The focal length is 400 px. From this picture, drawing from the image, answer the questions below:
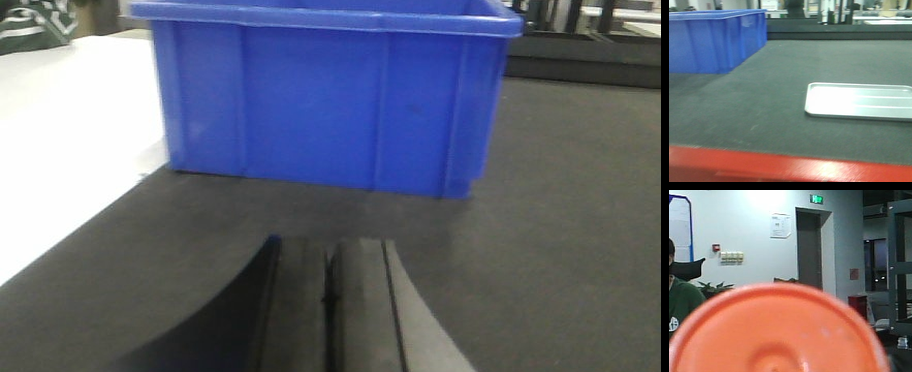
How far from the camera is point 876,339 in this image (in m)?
0.089

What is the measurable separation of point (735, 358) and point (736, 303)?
14 millimetres

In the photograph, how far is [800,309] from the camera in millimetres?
91

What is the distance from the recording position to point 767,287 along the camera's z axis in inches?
3.70

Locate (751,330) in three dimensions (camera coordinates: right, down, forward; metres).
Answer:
(-0.009, 0.011, 0.089)

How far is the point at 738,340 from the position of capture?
8.7 centimetres

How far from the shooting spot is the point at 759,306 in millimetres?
92

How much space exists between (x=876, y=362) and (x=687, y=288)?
72.65 inches

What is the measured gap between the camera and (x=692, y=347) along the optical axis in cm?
8.6

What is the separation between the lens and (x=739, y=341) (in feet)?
0.285

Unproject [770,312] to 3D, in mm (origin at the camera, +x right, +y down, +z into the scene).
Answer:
(-5, 7, 91)

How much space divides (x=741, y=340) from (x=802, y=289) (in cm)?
1.9

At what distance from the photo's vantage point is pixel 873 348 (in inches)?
3.44

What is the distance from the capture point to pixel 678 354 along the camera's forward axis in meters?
0.085

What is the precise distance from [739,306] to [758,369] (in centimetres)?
1.6

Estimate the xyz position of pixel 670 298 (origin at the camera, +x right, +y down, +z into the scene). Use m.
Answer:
(-0.553, 0.084, 1.808)
